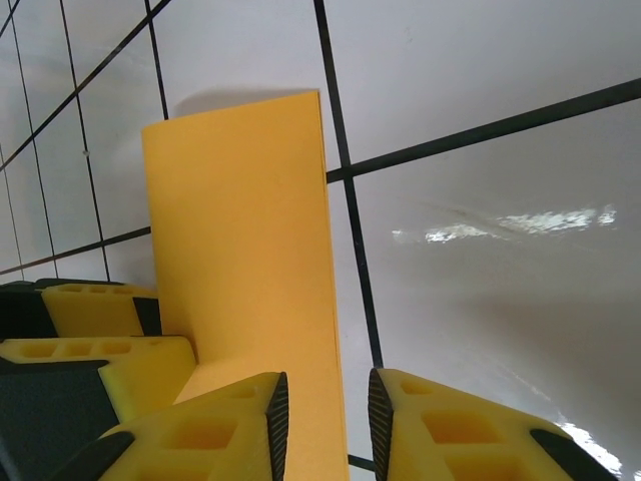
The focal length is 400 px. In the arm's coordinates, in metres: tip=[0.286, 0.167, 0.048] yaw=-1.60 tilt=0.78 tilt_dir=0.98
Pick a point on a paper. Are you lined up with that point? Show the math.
Paper: at (240, 229)
Spot straight below the gripper: (407, 347)
Gap right in the image ≈ -0.067 m
Gap up in the image ≈ 0.036 m
Image right, in the arm's axes = (cos(yaw), sin(yaw)) = (cos(-1.60), sin(-1.60)) = (-0.029, -1.000)
Image up, in the arm's axes = (-sin(yaw), cos(yaw)) = (1.000, -0.029)
Move = gap right × image right + gap up × image up = -0.067 × (-0.029, -1.000) + 0.036 × (1.000, -0.029) = (0.038, 0.066) m
Goal = tip + move = (0.286, 0.167) + (0.038, 0.066) = (0.324, 0.233) m
Distance to move = √(0.038² + 0.066²) = 0.076 m
Lined up (within 0.02 m)? 0.076 ≥ 0.02, so no
